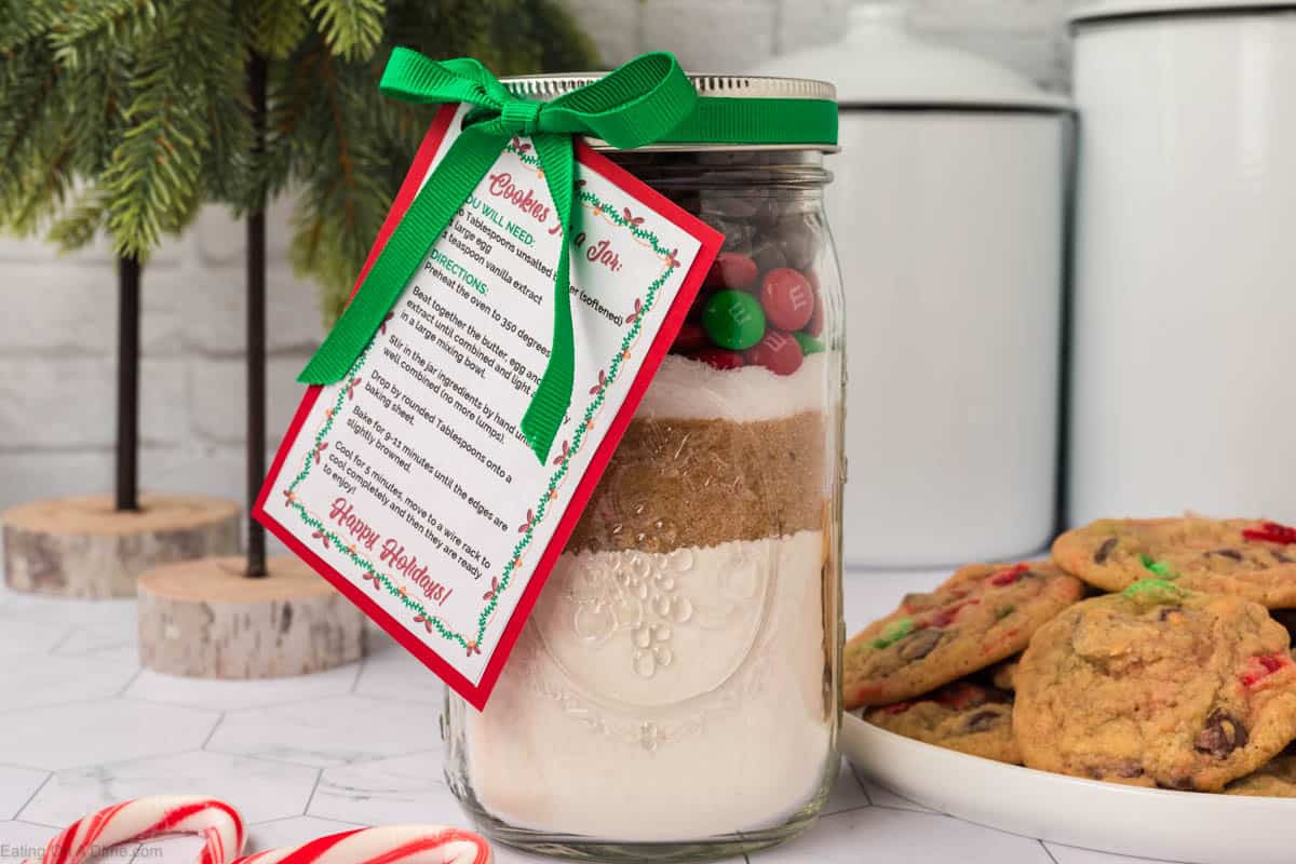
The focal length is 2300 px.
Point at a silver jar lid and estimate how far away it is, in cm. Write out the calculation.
Location: (715, 106)
Edge pixels: (500, 80), (835, 117)
Apparent size = √((835 - 500)² + (117 - 80)²) = 337 px
True size ≈ 8.0 cm
Depth = focal length · true size / apparent size = 2300 · 8.0 / 337 = 54.6 cm
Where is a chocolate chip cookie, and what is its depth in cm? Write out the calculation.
Location: (954, 631)
Edge pixels: (842, 688), (1070, 577)
Apparent size = √((1070 - 842)² + (688 - 577)²) = 254 px
True size ≈ 7.1 cm
Depth = focal length · true size / apparent size = 2300 · 7.1 / 254 = 64.3 cm
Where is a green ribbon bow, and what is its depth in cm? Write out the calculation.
Location: (469, 161)
Edge pixels: (329, 382), (644, 56)
Apparent size = √((644 - 329)² + (382 - 56)²) = 453 px
True size ≈ 10.9 cm
Depth = focal length · true size / apparent size = 2300 · 10.9 / 453 = 55.3 cm
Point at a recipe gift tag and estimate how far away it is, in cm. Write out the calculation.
Location: (466, 393)
Edge pixels: (372, 616), (610, 164)
Apparent size = √((610 - 372)² + (616 - 164)²) = 511 px
True size ≈ 12.4 cm
Depth = focal length · true size / apparent size = 2300 · 12.4 / 511 = 55.8 cm
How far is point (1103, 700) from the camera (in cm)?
58.2
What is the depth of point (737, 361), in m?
0.556
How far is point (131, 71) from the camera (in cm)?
74.9
